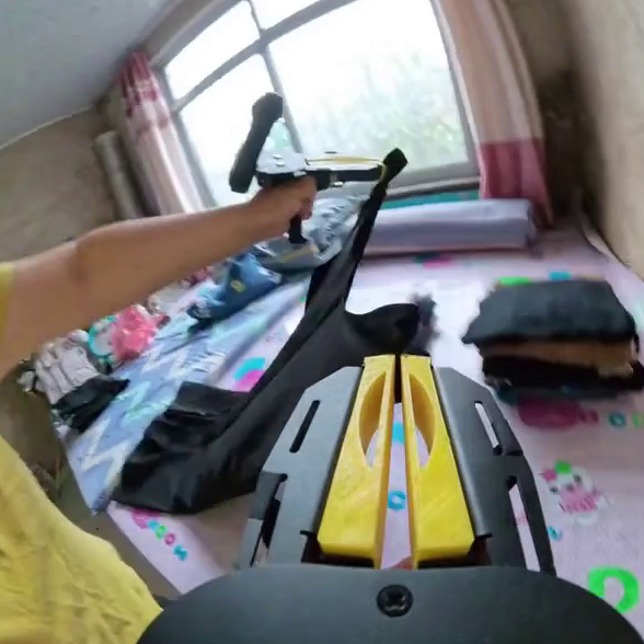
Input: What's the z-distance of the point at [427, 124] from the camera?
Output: 1.6 m
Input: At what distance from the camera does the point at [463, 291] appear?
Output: 1.0 m
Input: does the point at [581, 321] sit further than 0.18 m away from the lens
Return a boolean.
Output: true
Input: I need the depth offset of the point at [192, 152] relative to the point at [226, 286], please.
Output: 1.0 m
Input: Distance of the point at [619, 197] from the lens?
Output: 0.7 m
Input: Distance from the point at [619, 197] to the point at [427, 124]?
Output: 1.2 m
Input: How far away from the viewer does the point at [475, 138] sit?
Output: 1.2 m
